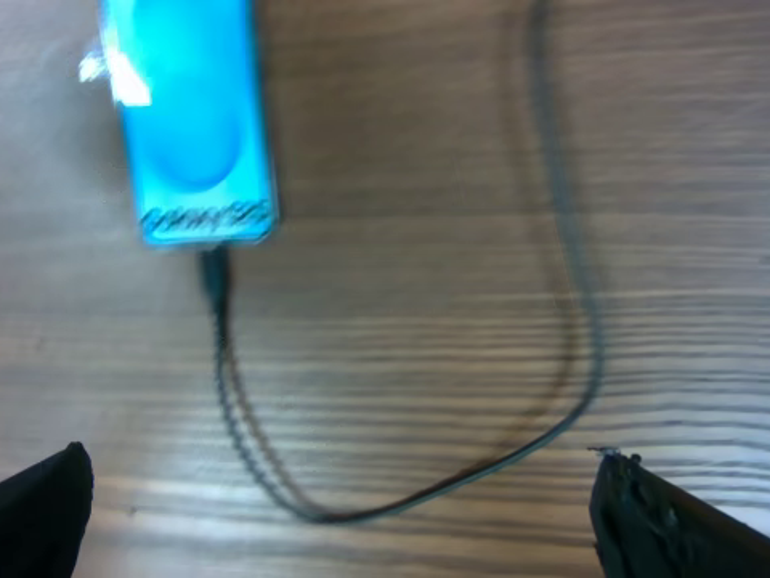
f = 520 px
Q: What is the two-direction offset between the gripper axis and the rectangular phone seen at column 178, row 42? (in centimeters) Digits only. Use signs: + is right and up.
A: (-7, 7)
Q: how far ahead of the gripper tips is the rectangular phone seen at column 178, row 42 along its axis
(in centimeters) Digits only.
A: 18
